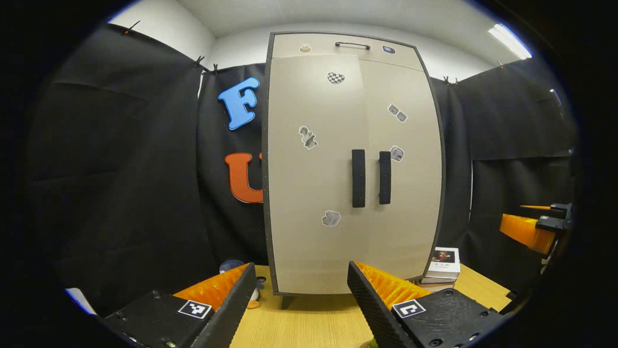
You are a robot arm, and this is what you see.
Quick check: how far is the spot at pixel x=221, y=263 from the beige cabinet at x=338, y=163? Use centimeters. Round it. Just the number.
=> 104
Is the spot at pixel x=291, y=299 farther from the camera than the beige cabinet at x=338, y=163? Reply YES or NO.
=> YES.
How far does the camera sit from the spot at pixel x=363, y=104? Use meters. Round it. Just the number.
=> 0.42
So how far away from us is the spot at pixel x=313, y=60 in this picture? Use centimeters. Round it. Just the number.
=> 42
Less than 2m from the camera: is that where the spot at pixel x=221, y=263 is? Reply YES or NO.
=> YES.
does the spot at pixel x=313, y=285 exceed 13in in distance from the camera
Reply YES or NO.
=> YES.
